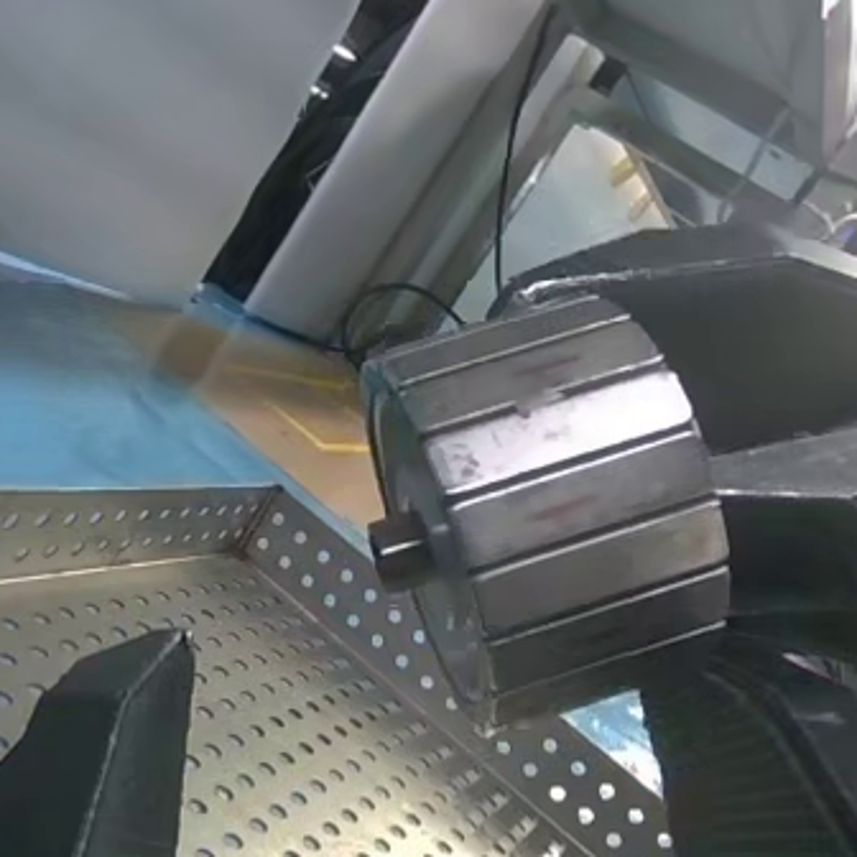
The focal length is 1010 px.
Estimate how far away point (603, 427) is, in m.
0.078
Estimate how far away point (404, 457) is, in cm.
8.7
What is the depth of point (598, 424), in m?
0.078
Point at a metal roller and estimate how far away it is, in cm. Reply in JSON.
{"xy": [554, 539], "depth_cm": 7.8}
